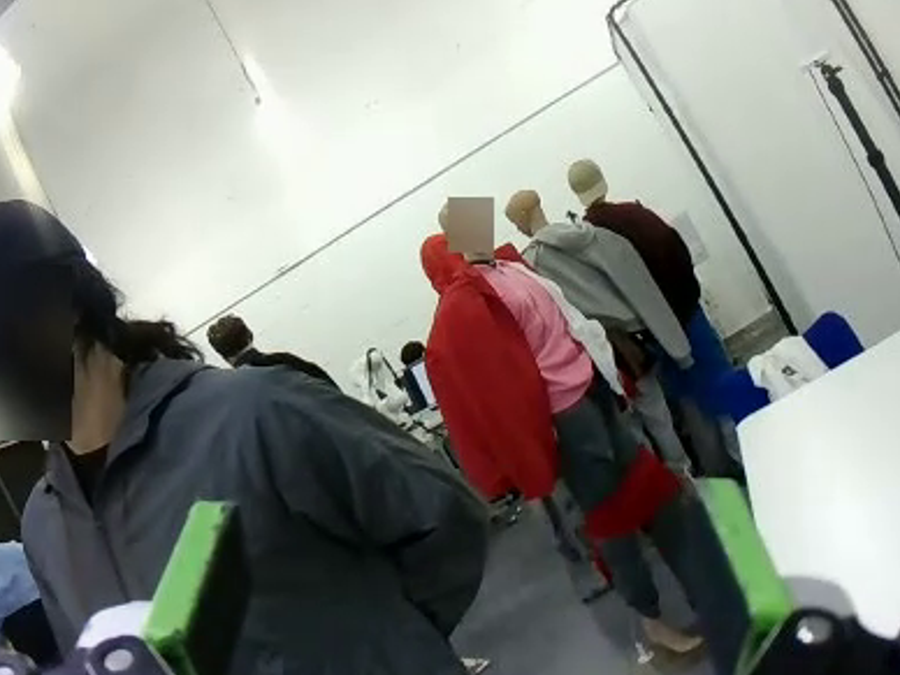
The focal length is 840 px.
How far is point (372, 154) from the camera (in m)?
6.619
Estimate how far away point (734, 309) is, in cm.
581.4
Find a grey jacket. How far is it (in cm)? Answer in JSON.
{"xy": [594, 263], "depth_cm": 338.7}
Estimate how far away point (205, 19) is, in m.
6.596
